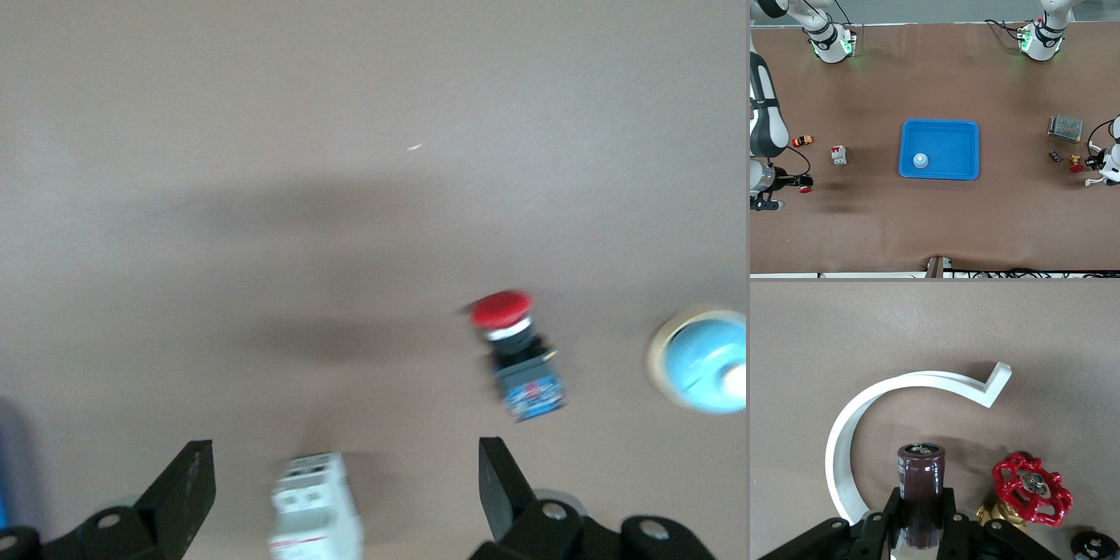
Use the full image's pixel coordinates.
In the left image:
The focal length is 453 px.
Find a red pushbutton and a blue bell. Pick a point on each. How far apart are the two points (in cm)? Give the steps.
Red pushbutton: pixel (519, 351), depth ≈ 28.4 cm
Blue bell: pixel (702, 362), depth ≈ 26.8 cm
Gap in the image plane ≈ 10.6 cm
Depth gap = 28.4 - 26.8 = 1.6 cm
Total distance = sqrt(gap in the image plane^2 + depth gap^2) = sqrt(10.6^2 + 1.6^2) = 10.7 cm
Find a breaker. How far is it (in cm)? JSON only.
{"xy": [312, 505], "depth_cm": 30.1}
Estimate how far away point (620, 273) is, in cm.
29.3
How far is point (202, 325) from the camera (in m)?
0.329
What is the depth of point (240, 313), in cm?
32.5
